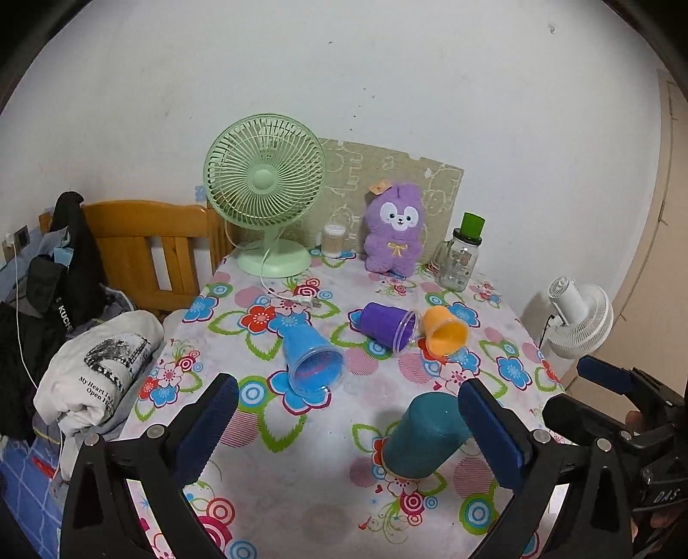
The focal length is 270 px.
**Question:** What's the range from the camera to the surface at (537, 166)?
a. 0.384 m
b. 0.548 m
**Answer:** b.

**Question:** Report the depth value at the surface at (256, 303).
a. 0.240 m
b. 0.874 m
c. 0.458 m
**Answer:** c.

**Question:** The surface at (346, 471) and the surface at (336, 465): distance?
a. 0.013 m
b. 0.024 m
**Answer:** a.

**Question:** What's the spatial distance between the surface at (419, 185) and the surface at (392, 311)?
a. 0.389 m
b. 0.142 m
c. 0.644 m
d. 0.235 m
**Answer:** a.

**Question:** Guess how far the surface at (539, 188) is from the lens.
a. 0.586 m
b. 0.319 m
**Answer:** a.

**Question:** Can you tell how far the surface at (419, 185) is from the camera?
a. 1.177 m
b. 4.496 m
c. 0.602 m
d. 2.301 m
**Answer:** c.

